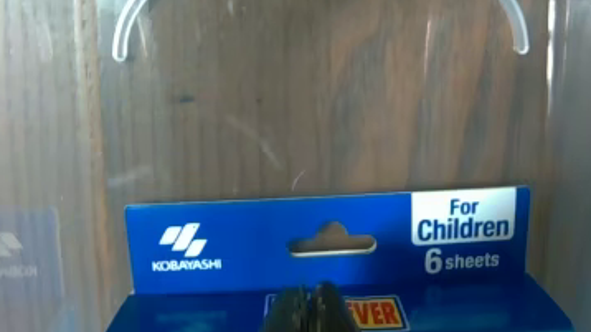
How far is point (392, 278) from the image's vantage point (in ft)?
0.454

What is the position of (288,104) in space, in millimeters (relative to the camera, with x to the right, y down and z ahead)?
(-2, -15, 132)

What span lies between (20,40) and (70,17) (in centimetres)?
1.3

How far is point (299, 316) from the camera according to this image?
8.1 cm

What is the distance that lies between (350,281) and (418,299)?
0.68 inches

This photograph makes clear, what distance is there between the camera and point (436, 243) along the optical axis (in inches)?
5.40

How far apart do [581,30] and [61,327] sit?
6.07 inches

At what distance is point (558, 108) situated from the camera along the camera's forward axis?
0.138 metres

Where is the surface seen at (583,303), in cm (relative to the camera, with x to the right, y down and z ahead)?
(8.2, 3.9, 15.3)

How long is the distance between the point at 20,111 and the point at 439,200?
104mm

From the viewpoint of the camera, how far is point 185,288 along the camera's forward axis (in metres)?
0.137

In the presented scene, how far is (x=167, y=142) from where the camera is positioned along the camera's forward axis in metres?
0.132

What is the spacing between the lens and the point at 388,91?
0.133 meters

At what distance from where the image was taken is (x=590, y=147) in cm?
14.2

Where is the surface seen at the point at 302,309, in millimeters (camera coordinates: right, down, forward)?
(1, 22, 84)

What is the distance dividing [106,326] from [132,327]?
0.074 ft

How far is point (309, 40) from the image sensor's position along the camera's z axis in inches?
5.06
